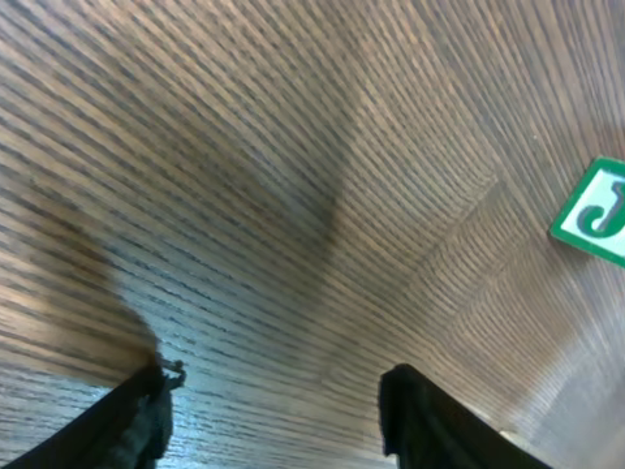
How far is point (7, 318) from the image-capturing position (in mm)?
72

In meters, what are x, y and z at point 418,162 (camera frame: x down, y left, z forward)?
(-0.018, -0.026, 0.108)

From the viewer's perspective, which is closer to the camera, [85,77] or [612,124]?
[85,77]

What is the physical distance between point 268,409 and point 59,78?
0.101 meters

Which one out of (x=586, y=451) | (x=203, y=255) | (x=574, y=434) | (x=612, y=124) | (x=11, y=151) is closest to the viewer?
(x=11, y=151)

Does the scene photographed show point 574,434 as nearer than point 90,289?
No

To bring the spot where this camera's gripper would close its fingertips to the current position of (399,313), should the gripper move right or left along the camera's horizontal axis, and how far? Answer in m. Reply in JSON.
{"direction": "right", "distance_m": 0.035}

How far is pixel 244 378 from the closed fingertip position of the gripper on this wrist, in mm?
20

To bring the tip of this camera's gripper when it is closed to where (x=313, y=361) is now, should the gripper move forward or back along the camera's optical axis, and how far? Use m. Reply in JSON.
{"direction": "forward", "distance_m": 0.028}

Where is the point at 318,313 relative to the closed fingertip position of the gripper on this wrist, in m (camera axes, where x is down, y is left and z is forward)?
(-0.013, -0.010, 0.020)

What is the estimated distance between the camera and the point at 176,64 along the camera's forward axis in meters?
0.069

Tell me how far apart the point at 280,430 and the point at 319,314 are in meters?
0.044

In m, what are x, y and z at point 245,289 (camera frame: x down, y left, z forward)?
(0.013, 0.016, 0.098)

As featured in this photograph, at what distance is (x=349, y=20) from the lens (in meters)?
0.082

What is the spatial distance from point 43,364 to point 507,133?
127mm

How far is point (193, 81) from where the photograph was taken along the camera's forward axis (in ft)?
0.235

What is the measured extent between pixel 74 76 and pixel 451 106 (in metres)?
0.083

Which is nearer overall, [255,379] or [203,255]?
[203,255]

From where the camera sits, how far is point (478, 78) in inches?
4.18

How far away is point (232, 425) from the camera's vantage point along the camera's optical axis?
118 mm

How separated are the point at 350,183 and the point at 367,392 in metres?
0.082

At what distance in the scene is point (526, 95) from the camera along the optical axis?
118mm

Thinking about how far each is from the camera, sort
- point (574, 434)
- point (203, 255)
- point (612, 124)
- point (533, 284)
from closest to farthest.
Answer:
point (203, 255) → point (612, 124) → point (533, 284) → point (574, 434)

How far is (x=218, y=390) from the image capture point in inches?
4.26

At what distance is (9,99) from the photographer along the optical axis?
2.31 inches

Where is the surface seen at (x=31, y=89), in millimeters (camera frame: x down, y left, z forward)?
(-22, 42, 60)

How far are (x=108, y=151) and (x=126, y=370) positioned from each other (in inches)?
1.96
